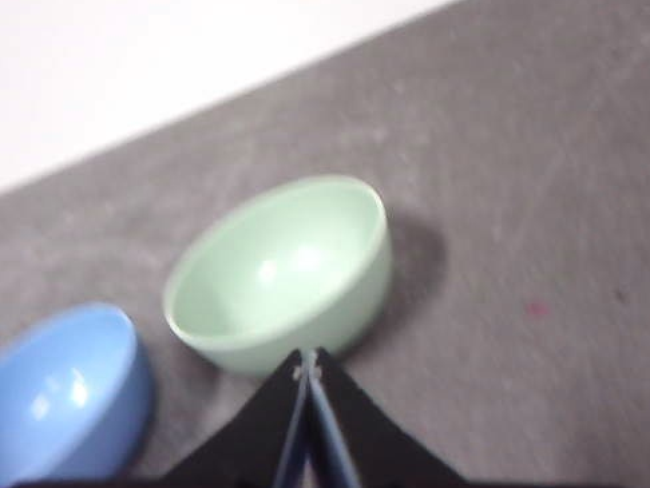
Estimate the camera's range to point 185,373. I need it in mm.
Roughly 389 millimetres.
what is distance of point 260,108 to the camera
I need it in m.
Point 260,108 sits about 0.724 metres away.
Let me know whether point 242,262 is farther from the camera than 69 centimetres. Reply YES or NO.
NO.
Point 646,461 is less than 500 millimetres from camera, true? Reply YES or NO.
YES.
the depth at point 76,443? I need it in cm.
Looks like 29.6 centimetres.
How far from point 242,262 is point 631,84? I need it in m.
Roughly 0.289 metres in a straight line.
